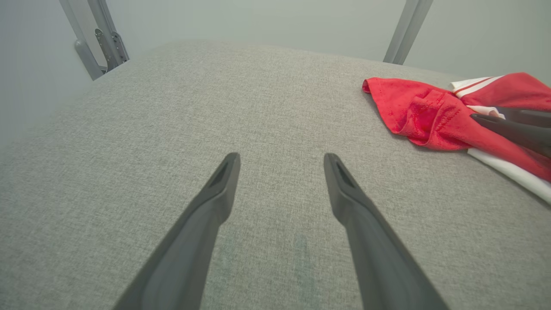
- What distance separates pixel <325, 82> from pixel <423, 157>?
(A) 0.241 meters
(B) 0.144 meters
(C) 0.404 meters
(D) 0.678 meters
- B
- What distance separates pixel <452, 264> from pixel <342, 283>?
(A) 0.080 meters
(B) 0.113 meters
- A
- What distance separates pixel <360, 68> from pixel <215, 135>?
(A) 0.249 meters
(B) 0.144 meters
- A
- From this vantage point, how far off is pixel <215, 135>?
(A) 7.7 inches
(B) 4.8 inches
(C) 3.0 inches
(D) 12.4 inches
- A
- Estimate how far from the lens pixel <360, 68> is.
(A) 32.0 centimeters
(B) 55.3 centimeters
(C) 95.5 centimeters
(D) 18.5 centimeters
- A
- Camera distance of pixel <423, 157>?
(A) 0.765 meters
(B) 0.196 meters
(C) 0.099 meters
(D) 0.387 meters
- B
